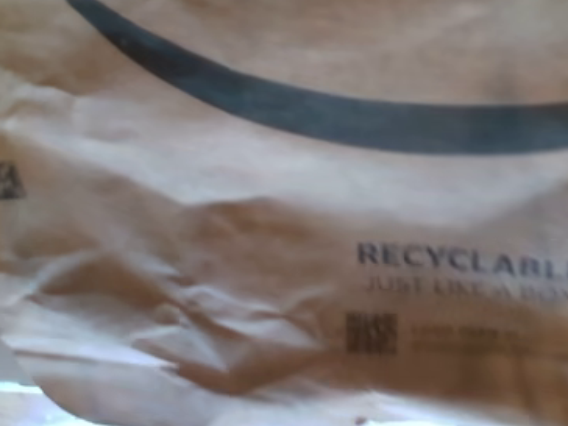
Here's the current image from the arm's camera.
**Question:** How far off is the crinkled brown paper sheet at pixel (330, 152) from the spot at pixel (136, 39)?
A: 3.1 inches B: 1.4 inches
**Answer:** A: 3.1 inches

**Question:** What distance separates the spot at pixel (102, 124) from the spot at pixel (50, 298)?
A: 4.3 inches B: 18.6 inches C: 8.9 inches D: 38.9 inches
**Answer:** A: 4.3 inches

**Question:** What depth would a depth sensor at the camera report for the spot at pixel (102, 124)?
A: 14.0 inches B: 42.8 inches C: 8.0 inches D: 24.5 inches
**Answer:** A: 14.0 inches

